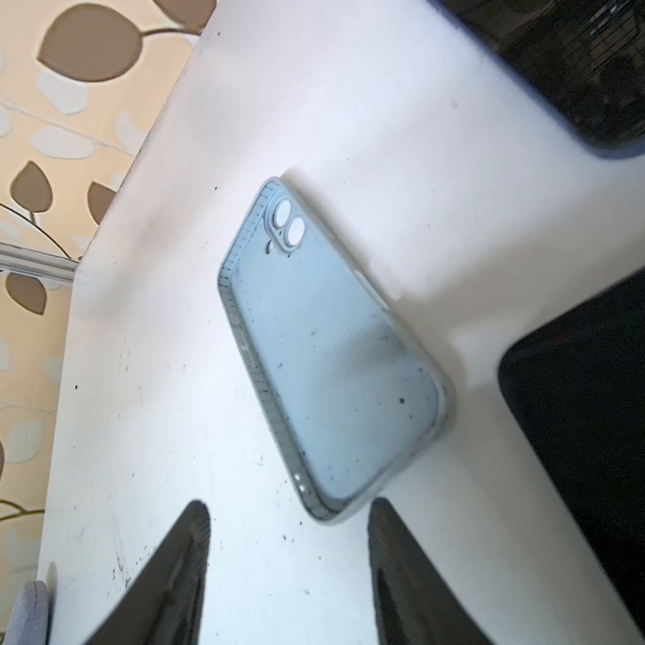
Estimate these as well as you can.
Side of the grey case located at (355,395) with respect to the end effector: left or right? To grasp the grey case, the jaws have to slide right.
